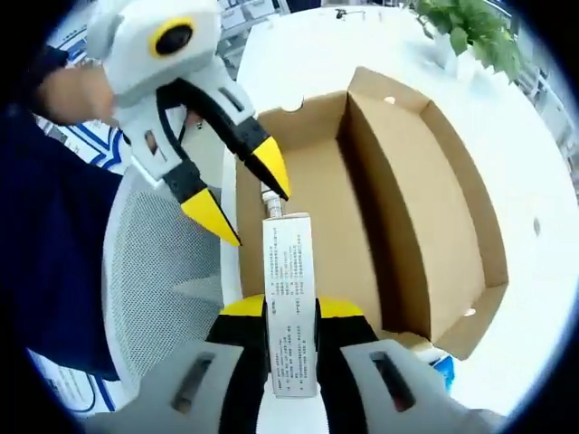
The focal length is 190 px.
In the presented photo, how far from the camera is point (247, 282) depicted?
6.50 inches

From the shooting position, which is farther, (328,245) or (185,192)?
(328,245)

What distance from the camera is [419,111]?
0.749 feet

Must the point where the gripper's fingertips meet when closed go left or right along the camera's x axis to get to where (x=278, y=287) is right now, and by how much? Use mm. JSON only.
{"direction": "left", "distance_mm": 18}

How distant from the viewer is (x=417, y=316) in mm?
124

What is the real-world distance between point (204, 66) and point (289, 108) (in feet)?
0.469

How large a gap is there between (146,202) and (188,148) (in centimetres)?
179.9

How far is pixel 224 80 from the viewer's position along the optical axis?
4.44 inches

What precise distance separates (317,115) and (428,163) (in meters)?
0.158

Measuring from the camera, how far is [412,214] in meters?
0.137

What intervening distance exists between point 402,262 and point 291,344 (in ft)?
0.439

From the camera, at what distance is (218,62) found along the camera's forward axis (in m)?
0.106

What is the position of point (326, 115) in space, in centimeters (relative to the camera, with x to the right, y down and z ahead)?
(4.9, -13.5, 23.5)

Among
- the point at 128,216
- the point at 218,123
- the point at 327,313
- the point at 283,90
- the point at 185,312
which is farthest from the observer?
the point at 283,90

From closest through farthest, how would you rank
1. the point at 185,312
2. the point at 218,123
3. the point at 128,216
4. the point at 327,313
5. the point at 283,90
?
1. the point at 327,313
2. the point at 218,123
3. the point at 128,216
4. the point at 185,312
5. the point at 283,90

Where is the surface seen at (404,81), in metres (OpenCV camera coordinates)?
(0.259, -0.299, 0.295)

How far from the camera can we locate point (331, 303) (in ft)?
0.309

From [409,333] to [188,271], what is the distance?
29.7 cm

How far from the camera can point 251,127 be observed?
128 millimetres

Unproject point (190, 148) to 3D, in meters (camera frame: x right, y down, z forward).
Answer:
(-1.010, -0.658, 1.663)

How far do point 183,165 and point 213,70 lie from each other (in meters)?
0.079

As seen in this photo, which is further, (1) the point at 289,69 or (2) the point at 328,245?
(1) the point at 289,69

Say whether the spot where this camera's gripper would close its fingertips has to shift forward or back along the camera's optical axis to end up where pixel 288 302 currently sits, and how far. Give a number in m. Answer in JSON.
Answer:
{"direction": "back", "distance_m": 0.031}

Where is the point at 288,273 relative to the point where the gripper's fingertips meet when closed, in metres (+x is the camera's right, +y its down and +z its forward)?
(-0.012, -0.022, -0.026)

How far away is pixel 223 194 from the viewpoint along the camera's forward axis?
0.311 meters

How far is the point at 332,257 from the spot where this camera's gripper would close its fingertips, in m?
0.107
